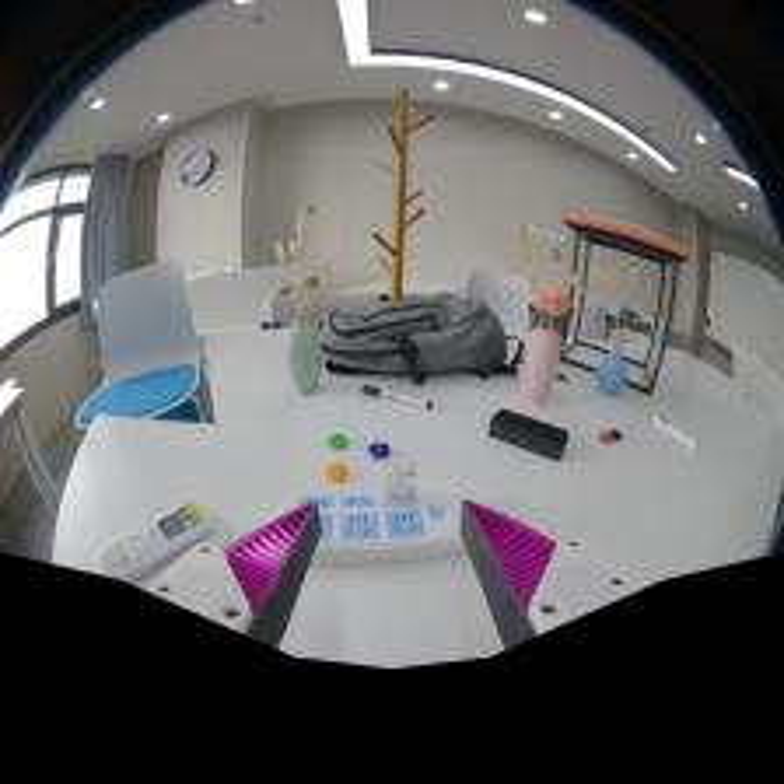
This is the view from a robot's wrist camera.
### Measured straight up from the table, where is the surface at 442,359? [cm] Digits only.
5.2

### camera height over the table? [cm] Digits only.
27.2

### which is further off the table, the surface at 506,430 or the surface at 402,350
surface at 402,350

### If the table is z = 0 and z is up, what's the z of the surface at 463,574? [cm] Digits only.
0.0

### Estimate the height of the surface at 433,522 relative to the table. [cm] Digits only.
3.2

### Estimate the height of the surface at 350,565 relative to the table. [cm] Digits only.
0.0

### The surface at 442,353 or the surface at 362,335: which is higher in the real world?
surface at 362,335

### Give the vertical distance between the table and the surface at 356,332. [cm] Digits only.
10.1

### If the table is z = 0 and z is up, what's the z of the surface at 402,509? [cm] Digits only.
3.1

